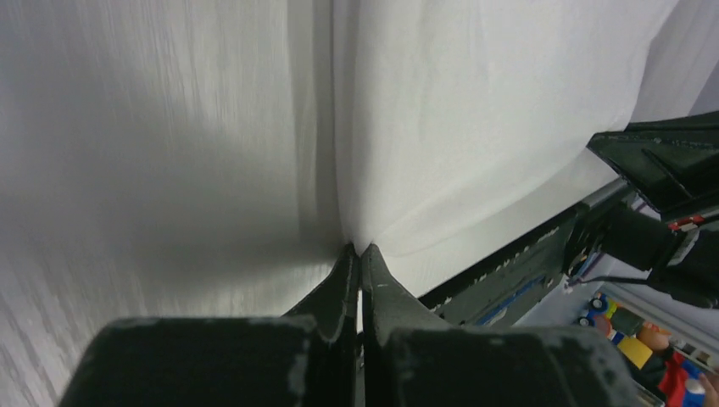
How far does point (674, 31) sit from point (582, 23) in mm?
230

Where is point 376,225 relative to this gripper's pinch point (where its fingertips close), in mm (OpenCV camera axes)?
(7, -10, 0)

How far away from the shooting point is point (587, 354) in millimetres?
32

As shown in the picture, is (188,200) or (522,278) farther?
(522,278)

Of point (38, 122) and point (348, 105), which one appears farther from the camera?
point (348, 105)

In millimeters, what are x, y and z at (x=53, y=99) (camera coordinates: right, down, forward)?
(-59, -20, 69)

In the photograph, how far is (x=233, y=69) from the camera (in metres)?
0.088

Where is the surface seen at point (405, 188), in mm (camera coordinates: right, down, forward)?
(17, -7, 154)

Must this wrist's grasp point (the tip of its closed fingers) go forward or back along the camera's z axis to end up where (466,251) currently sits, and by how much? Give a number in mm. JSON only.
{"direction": "forward", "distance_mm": 90}

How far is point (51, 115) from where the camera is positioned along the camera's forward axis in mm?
70

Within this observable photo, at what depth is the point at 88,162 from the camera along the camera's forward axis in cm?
7.7

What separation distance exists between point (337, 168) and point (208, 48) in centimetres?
5.7

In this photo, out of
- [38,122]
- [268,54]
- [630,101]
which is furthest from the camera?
[630,101]

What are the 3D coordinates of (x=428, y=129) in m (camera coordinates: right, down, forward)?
(0.025, -0.031, 0.148)

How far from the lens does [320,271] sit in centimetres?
14.2

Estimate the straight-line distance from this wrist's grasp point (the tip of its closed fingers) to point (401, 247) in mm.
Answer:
30

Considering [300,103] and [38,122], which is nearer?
[38,122]

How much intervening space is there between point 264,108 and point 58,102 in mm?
43

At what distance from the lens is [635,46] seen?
0.257m

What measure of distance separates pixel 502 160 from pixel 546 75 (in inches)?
1.96

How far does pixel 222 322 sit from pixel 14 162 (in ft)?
0.221

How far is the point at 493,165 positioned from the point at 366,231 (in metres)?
0.092

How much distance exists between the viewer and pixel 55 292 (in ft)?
0.275

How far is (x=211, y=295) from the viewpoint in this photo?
0.114 metres

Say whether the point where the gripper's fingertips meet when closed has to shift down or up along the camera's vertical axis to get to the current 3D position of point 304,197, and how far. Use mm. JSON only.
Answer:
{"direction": "up", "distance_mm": 21}

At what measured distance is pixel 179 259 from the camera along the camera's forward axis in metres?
0.101

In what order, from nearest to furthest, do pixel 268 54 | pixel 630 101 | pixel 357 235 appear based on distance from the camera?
pixel 268 54 → pixel 357 235 → pixel 630 101
